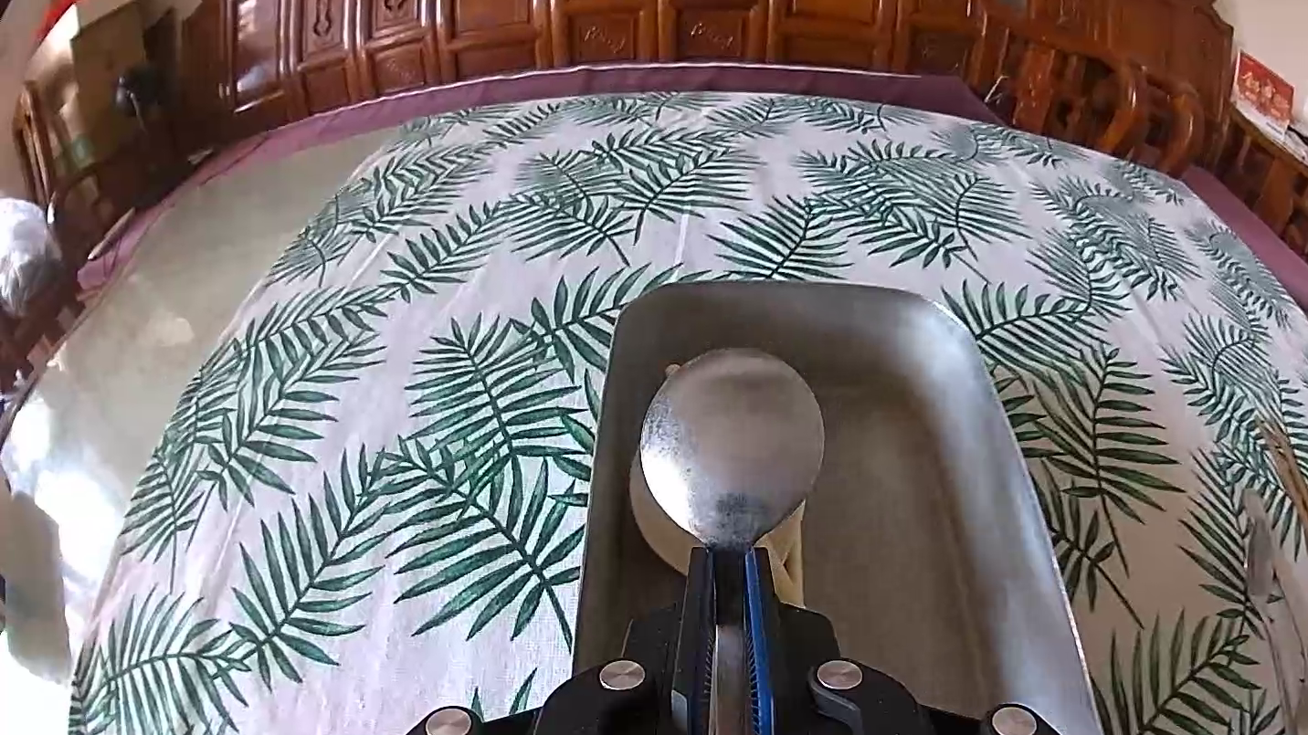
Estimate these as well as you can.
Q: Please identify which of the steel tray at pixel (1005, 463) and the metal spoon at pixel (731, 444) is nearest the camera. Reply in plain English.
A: Of the steel tray at pixel (1005, 463) and the metal spoon at pixel (731, 444), the one in front from the camera's view is the metal spoon.
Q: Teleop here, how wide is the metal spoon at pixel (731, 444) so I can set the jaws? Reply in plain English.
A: Edge to edge, the metal spoon at pixel (731, 444) spans 45 mm.
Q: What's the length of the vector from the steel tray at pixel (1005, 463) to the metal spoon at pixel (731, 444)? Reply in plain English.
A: The actual distance between the steel tray at pixel (1005, 463) and the metal spoon at pixel (731, 444) is close to 86 mm.
